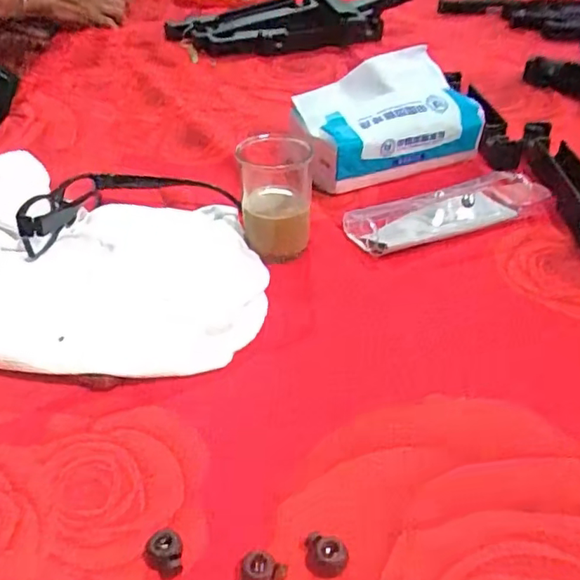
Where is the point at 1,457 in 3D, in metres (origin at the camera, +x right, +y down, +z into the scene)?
(-0.148, 0.086, 0.288)

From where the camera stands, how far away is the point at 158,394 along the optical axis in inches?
12.49

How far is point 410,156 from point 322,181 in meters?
0.08

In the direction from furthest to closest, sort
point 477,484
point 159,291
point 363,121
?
1. point 363,121
2. point 159,291
3. point 477,484

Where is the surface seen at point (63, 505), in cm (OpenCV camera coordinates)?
(-10.8, 10.3, 26.7)

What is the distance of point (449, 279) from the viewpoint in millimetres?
388

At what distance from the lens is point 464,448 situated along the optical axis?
0.29 m

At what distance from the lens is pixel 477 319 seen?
0.35 m

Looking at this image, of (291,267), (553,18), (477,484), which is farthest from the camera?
(553,18)

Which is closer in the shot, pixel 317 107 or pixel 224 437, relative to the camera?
pixel 224 437

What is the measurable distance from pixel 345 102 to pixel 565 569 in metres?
0.37

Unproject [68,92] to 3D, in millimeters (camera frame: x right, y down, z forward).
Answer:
(-292, -261, 741)

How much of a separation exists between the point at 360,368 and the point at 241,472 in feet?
0.31

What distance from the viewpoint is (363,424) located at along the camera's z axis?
301 millimetres

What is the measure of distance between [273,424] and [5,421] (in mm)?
147

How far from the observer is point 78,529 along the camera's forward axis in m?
0.26

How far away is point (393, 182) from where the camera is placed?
0.50m

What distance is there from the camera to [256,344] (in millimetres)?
340

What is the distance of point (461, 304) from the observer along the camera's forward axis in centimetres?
36.8

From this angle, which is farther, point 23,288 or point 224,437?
point 23,288

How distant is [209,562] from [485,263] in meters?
0.27

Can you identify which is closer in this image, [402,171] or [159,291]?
[159,291]

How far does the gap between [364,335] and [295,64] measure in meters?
0.55
